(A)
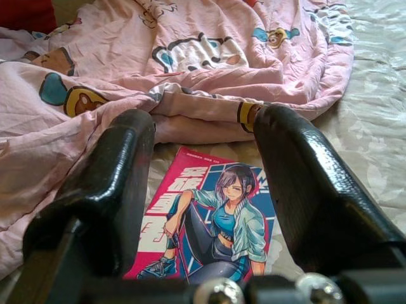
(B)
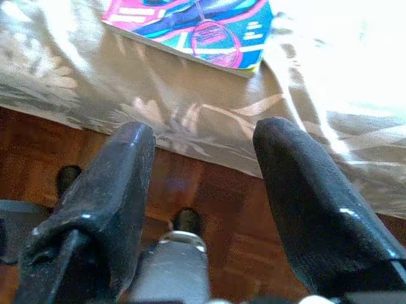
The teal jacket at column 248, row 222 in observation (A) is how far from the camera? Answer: 29.9 centimetres
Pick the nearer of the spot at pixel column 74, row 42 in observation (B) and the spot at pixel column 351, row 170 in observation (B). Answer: the spot at pixel column 74, row 42 in observation (B)
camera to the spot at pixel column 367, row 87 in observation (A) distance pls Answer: 48.3 centimetres
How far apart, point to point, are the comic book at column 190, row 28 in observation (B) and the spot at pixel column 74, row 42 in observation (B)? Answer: 11.9 centimetres
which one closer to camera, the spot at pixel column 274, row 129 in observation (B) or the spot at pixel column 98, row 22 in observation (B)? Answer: the spot at pixel column 274, row 129 in observation (B)
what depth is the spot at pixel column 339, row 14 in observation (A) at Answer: 65.6 centimetres
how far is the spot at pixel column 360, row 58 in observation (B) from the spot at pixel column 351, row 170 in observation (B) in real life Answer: 12.5 centimetres
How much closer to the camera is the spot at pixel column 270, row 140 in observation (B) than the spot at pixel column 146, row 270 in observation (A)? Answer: 17.7 centimetres
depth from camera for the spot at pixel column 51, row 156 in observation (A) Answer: 29.8 centimetres
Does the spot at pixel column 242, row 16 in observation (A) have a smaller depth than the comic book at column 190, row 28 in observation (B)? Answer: nope
